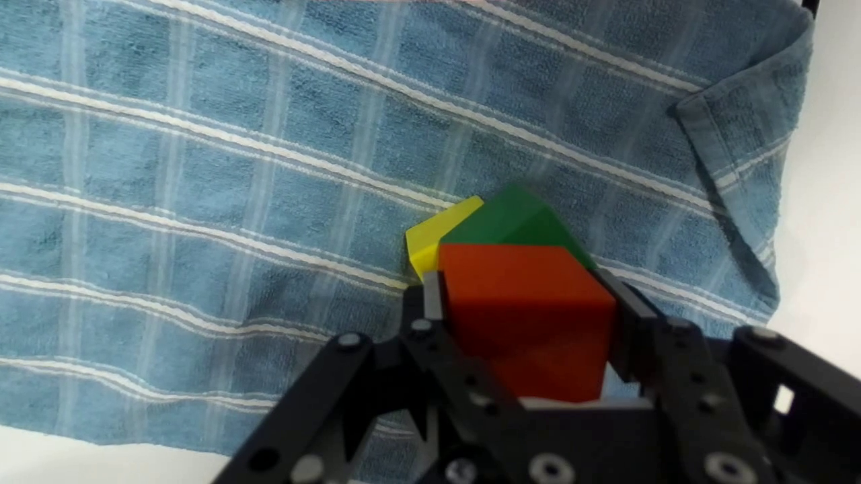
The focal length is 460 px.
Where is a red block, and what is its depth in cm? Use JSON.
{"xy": [530, 304], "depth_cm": 13.6}
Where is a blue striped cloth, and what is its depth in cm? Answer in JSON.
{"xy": [240, 133], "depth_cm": 25.2}
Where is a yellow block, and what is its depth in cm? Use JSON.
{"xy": [426, 234], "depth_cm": 26.2}
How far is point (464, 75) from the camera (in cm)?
24.7
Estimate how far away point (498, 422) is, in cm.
8.2
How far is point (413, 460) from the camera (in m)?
0.341
